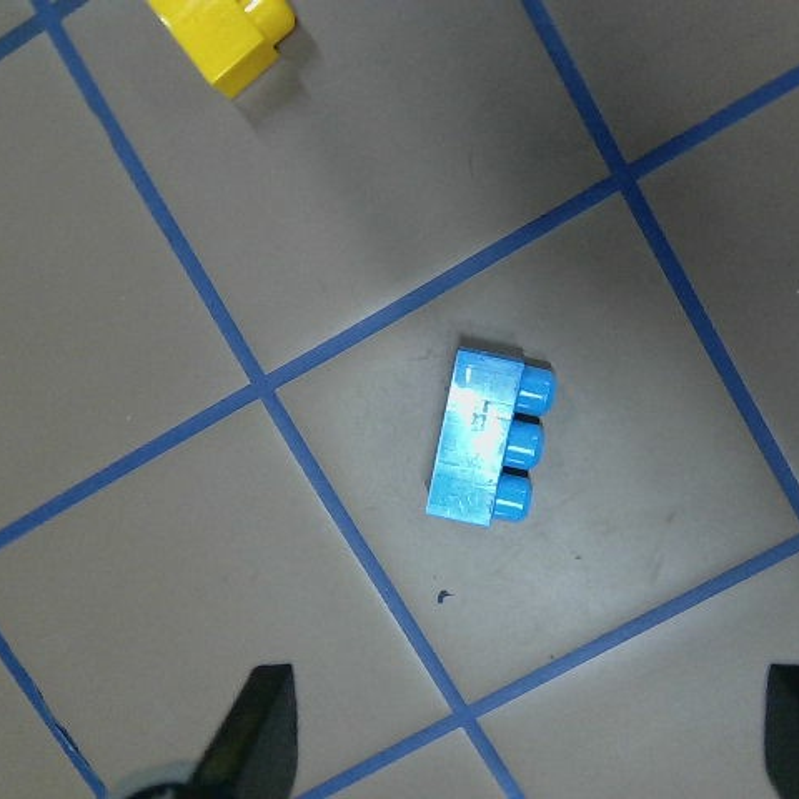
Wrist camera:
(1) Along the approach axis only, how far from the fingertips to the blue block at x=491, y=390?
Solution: approximately 0.265 metres
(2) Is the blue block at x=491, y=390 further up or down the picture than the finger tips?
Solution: up
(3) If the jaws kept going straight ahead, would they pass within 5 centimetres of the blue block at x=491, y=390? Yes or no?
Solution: yes
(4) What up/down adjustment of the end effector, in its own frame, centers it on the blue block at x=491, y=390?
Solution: up by 0.034 metres
